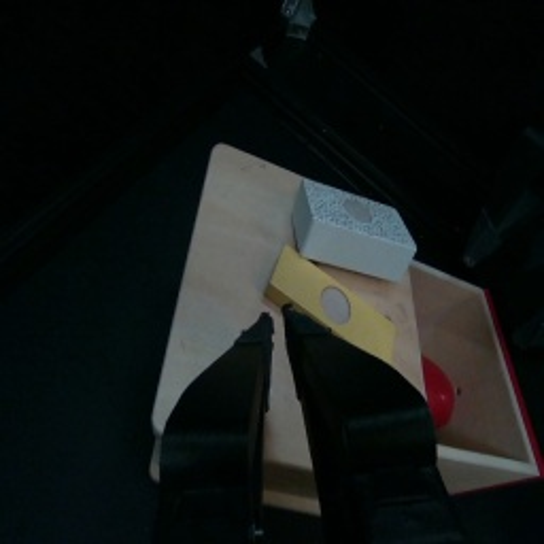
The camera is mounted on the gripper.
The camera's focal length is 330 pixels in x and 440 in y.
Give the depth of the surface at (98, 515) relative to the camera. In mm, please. 210
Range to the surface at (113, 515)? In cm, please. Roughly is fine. 21
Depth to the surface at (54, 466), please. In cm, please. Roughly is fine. 21
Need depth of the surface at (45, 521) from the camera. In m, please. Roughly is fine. 0.20
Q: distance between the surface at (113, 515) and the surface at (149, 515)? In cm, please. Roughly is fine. 2
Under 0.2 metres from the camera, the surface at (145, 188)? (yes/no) no
